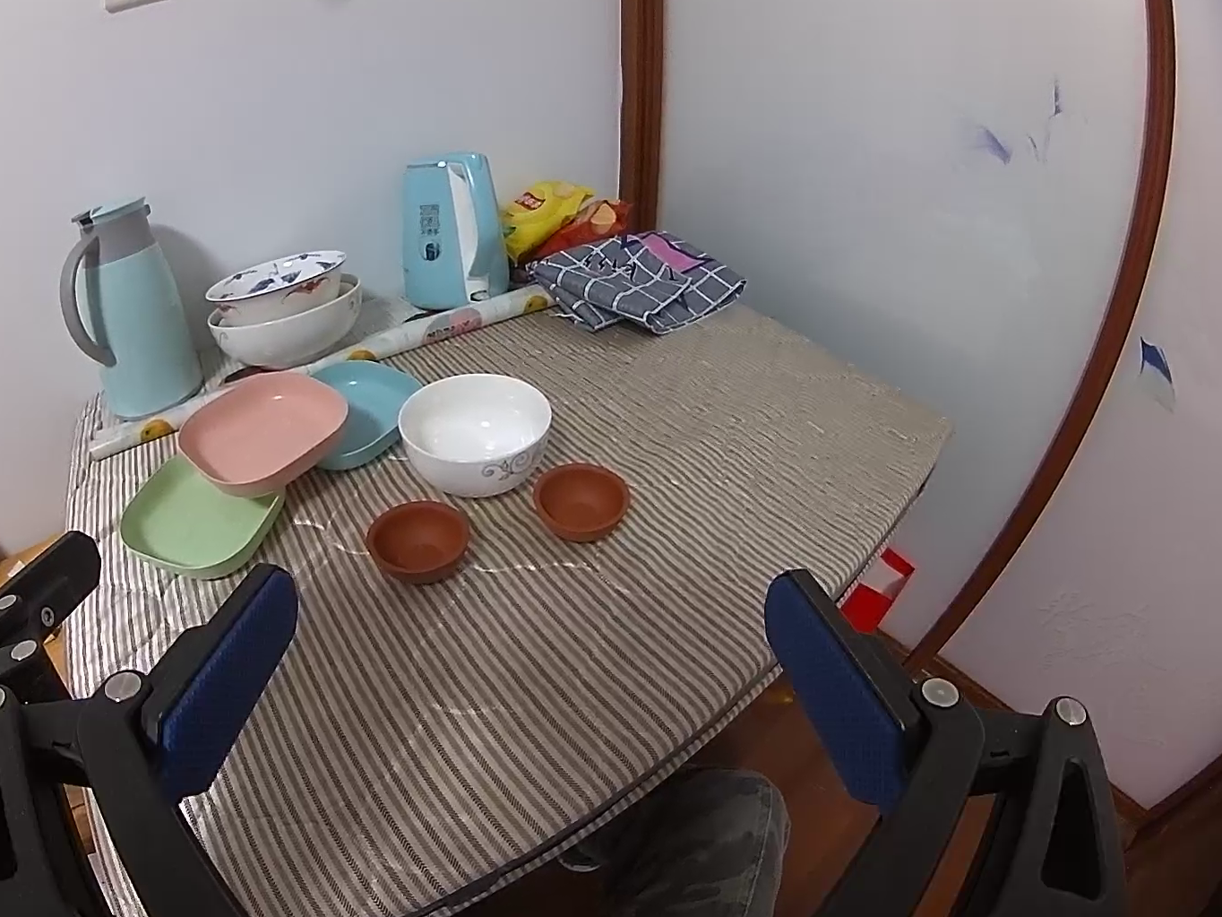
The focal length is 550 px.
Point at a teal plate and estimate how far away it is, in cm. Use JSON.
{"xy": [374, 389], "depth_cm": 55.3}
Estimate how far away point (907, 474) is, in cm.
46.1
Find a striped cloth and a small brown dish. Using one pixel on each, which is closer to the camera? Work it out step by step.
Striped cloth: pixel (433, 741), depth ≈ 27.3 cm
Small brown dish: pixel (582, 503), depth ≈ 42.1 cm
Comparison: 27.3 < 42.1
Closer to the camera: striped cloth
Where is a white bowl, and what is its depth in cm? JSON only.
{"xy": [473, 434], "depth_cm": 47.8}
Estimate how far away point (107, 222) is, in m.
0.424
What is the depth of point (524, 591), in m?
0.367
